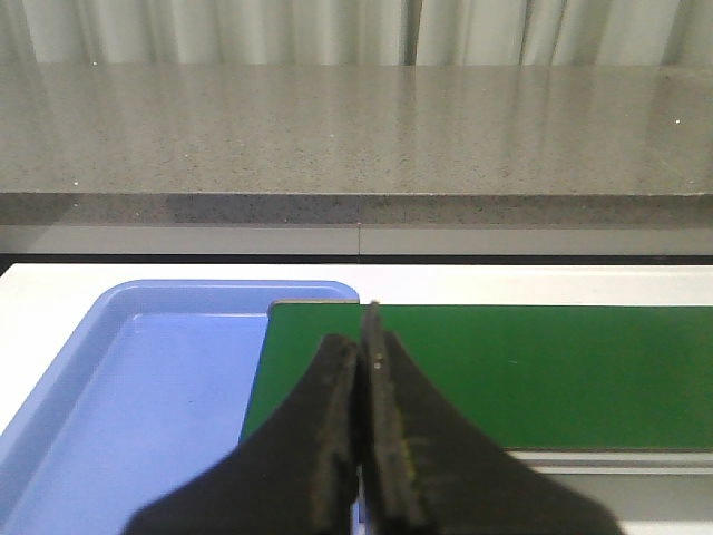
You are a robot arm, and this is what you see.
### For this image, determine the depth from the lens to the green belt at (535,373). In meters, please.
The distance from the camera to the green belt at (535,373) is 0.40 meters.

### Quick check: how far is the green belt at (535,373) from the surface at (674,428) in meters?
A string stretched from the green belt at (535,373) to the surface at (674,428) would measure 0.09 meters.

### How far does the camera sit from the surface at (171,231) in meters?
Looking through the camera, the surface at (171,231) is about 0.62 meters away.

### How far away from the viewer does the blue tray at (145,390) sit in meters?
The blue tray at (145,390) sits 0.47 meters from the camera.

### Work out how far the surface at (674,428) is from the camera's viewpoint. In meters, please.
The range from the camera to the surface at (674,428) is 0.36 meters.

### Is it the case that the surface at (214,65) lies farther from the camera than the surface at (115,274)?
yes

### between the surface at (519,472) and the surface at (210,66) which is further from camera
Comparing the surface at (519,472) with the surface at (210,66), the object at greater depth is the surface at (210,66).

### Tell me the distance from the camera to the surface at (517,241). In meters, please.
Looking through the camera, the surface at (517,241) is about 0.63 meters away.

